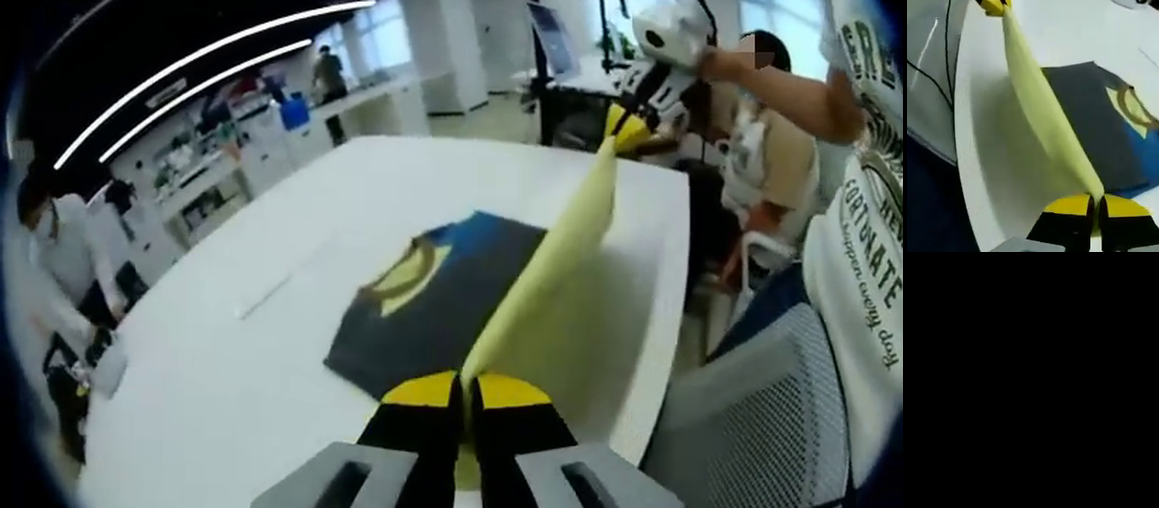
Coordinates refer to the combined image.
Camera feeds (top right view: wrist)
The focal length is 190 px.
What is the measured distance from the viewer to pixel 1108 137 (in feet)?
1.06

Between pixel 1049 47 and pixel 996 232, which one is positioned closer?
pixel 996 232

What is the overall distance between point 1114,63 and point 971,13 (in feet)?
1.84

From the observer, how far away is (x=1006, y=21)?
24.6 centimetres

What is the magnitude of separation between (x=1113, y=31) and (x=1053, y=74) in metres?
0.38

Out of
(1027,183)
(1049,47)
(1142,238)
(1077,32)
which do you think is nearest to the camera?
(1142,238)

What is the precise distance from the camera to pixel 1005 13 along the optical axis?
25.8 cm

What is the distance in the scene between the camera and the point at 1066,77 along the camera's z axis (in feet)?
1.36

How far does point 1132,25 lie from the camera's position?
2.174ft

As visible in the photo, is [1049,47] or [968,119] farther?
[1049,47]

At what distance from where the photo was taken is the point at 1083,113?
35.5 cm

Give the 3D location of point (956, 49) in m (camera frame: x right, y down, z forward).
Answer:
(-0.230, -0.201, 0.483)

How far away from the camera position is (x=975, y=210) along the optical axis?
0.25m

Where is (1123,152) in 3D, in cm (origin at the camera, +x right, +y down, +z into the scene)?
(15.3, 4.8, 30.4)

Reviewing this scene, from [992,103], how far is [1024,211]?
0.21 metres

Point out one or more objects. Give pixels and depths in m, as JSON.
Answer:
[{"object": "table", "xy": [1146, 38], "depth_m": 0.603}, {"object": "garment", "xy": [1106, 117], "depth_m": 0.349}, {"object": "yellow sheet", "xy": [1038, 99], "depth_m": 0.164}]

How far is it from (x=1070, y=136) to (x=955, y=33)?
0.57 meters

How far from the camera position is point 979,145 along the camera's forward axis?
12.41 inches
